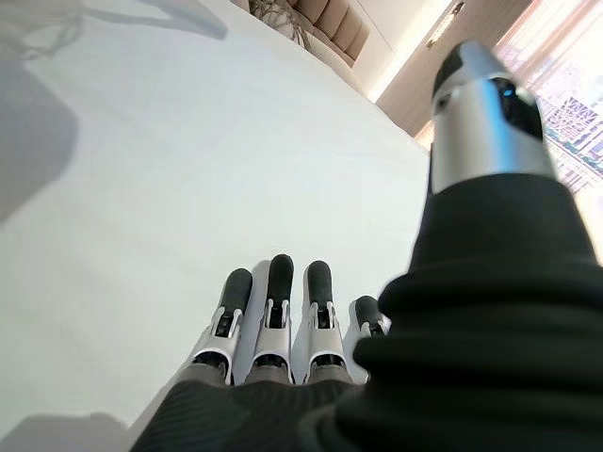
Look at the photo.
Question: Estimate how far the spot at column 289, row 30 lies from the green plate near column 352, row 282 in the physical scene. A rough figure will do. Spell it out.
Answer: no green plate in this image

Question: If I'm looking through this camera, how far away is the cushioned headboard? A rough figure will do. Spell it out.
Answer: one hundred fifty-one centimetres

